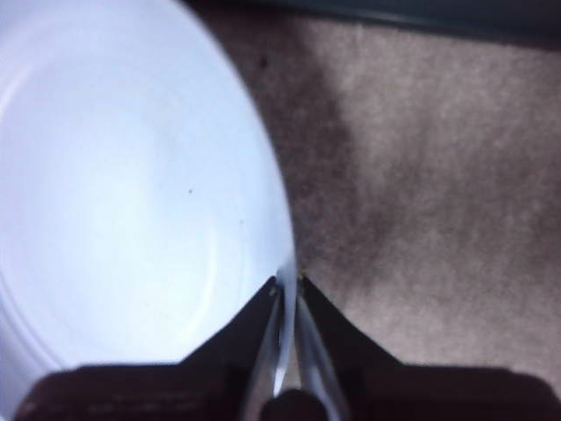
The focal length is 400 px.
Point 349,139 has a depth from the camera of 13cm.
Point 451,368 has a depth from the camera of 6cm.
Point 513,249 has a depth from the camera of 12cm.
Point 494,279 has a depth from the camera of 12cm.
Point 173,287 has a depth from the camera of 16cm.
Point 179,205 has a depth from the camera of 16cm.
